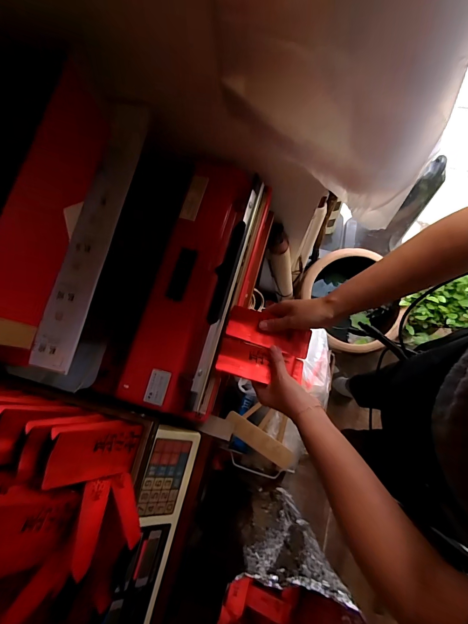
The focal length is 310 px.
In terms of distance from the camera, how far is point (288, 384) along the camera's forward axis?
460mm

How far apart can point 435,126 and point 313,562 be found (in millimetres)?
946

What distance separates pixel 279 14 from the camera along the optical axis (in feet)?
0.98

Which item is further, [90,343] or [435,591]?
[90,343]

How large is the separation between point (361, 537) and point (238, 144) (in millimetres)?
532

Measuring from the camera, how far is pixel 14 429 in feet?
1.04

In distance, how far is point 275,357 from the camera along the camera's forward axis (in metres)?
0.49

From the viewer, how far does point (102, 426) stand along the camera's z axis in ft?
1.12

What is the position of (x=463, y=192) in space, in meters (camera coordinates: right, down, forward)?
(1.300, -0.677, 1.757)

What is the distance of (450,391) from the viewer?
0.37 metres

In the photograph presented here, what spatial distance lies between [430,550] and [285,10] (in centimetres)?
52.8

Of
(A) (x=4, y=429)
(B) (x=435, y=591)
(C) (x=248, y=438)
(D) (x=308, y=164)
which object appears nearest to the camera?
(B) (x=435, y=591)

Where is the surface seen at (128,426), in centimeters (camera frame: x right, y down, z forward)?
(-12.7, 13.7, 37.4)

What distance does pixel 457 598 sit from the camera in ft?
0.83

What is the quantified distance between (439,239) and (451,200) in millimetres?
1741

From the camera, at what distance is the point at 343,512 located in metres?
0.34

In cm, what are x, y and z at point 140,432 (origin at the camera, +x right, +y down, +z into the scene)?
(-11.5, 14.8, 38.2)

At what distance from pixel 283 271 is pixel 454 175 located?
1.42 metres

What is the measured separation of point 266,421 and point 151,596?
1.122 ft

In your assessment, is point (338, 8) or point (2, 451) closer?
point (338, 8)

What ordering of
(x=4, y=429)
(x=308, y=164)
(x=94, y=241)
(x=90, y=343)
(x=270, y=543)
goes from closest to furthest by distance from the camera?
(x=4, y=429), (x=308, y=164), (x=94, y=241), (x=90, y=343), (x=270, y=543)

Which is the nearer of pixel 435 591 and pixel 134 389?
pixel 435 591

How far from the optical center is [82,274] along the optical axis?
42.8 centimetres
